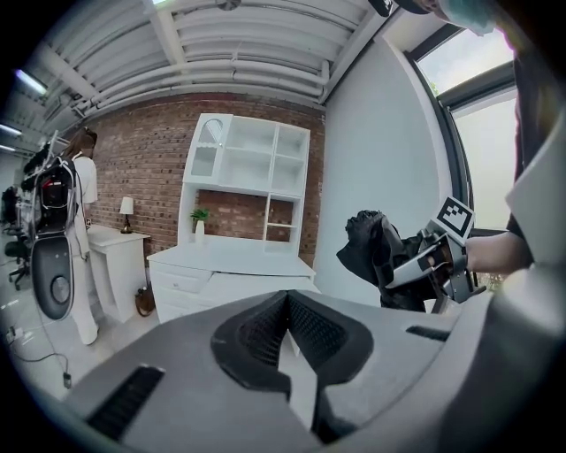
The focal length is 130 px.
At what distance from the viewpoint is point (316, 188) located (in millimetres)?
1486

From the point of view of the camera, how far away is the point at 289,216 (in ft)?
4.678

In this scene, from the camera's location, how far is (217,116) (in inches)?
35.83

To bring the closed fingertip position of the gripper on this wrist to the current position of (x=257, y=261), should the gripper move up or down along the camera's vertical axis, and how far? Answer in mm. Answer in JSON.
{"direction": "down", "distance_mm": 198}

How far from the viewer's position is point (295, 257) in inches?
42.10

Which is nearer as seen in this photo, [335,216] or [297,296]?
[297,296]

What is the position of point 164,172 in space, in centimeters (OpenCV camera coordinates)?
(-131.4, -58.2, 111.9)

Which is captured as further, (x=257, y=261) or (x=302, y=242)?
(x=302, y=242)

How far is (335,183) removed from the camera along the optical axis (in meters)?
1.255

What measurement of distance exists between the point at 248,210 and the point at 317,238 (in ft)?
2.712

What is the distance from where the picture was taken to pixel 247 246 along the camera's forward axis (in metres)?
1.264

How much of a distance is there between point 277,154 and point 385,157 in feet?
2.715

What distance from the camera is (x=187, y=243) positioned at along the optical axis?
102.9 centimetres

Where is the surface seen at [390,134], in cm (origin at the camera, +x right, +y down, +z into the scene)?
(71.3, -61.5, 65.6)

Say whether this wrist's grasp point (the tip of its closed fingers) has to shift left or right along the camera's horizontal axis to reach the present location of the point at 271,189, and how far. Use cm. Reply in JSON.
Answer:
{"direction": "left", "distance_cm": 11.9}

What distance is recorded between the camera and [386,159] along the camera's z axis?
71.7cm

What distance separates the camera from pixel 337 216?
1201mm

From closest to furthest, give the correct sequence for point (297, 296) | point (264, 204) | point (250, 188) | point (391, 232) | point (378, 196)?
point (297, 296), point (391, 232), point (378, 196), point (250, 188), point (264, 204)

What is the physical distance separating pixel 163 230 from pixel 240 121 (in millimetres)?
1368

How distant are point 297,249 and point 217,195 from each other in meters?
0.961

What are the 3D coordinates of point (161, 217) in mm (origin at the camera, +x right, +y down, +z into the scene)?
(-1330, -84, 1140)

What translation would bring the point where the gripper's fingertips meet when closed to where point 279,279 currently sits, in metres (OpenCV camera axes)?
(-0.041, 0.256, 0.619)

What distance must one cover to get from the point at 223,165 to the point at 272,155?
42.6 cm

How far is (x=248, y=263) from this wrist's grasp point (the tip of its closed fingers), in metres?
0.785

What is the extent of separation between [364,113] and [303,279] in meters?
1.421

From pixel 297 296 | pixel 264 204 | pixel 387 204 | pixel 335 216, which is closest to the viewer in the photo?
pixel 297 296

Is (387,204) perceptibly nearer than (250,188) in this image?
Yes
